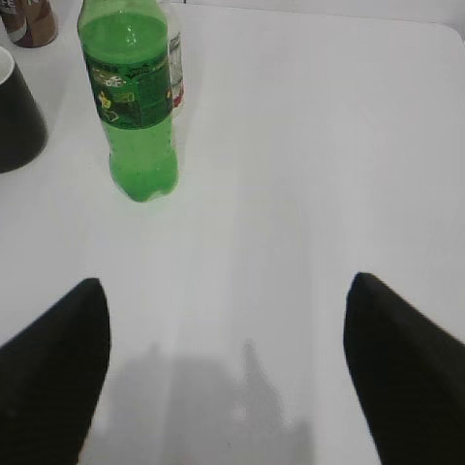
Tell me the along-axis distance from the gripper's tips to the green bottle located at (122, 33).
about 218 mm
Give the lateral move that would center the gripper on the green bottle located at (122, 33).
63 mm to the left
